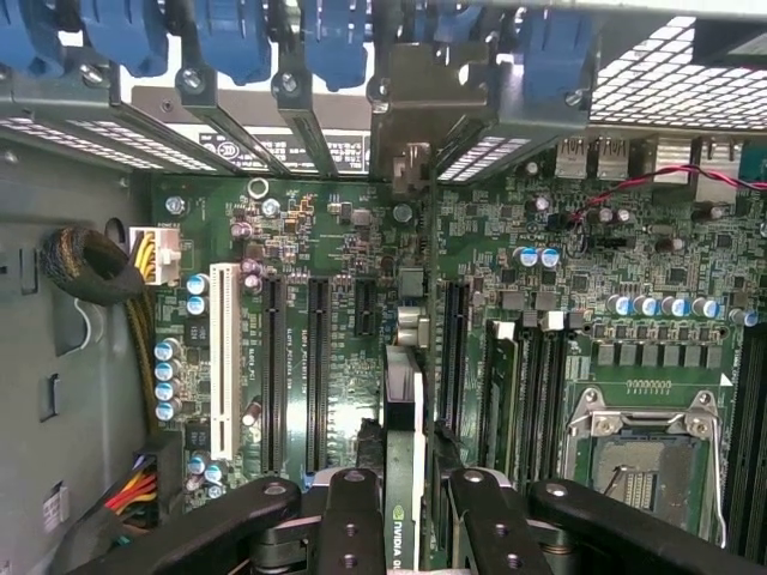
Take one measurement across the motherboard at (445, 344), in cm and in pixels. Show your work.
Actual span ≈ 27.3 cm
Opposite edges: (155, 327), (738, 363)
Apparent span = √((738 - 155)² + (363 - 327)²) = 584 px
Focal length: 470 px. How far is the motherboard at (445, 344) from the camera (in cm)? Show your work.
Depth = focal length × actual span / apparent span = 470 × 27.3 / 584 = 22.0 cm
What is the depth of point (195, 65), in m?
0.096
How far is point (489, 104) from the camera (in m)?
0.101
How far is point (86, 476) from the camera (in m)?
0.176
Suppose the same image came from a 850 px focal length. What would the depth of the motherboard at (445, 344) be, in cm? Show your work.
Depth = focal length × actual span / apparent span = 850 × 27.3 / 584 = 39.7 cm
